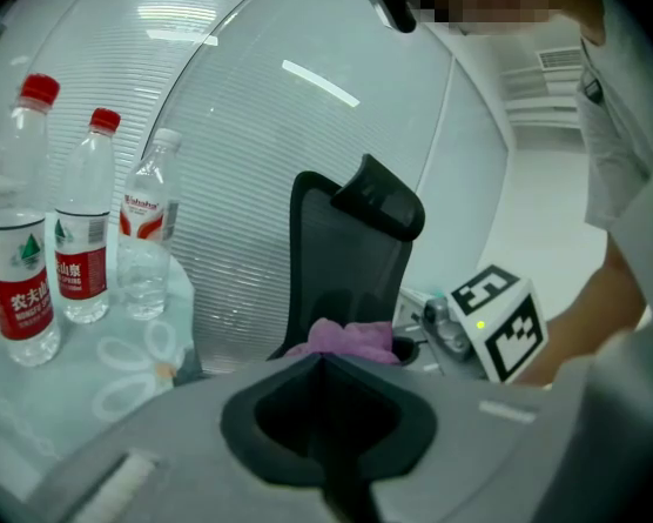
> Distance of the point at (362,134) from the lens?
Approximately 66 centimetres
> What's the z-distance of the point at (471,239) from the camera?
Approximately 122 centimetres
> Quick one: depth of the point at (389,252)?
Approximately 62 centimetres
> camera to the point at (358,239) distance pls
Approximately 54 centimetres
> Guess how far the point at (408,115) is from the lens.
Approximately 71 centimetres
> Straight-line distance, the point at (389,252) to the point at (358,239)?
Approximately 15 centimetres
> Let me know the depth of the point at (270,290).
Approximately 71 centimetres
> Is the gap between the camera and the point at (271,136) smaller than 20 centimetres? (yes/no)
No
